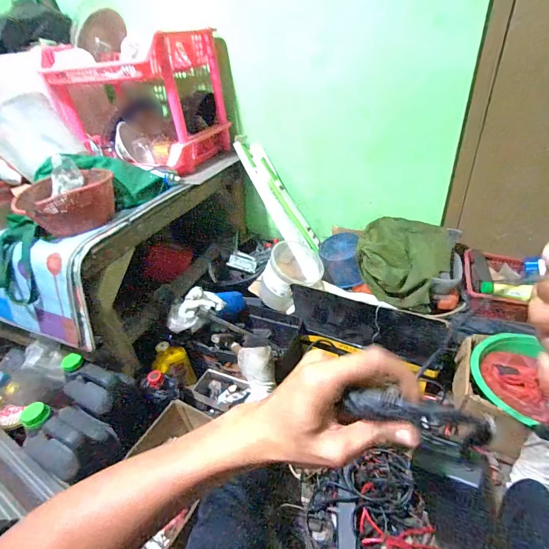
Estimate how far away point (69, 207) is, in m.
0.726
